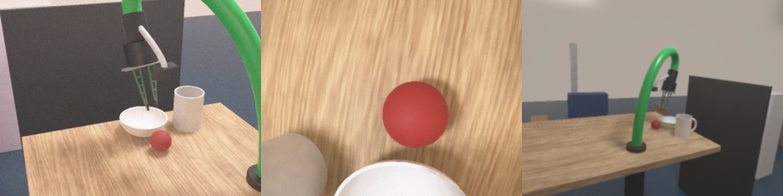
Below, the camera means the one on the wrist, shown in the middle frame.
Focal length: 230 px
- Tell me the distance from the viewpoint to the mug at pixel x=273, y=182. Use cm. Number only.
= 16.0
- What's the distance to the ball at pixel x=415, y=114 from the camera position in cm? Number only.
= 16.6
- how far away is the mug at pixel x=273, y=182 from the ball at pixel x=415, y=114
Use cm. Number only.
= 12.5
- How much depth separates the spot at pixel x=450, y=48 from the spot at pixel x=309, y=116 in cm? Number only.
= 3.2
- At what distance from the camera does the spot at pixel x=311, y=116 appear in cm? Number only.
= 24.4
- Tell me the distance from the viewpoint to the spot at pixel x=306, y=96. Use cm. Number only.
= 24.4
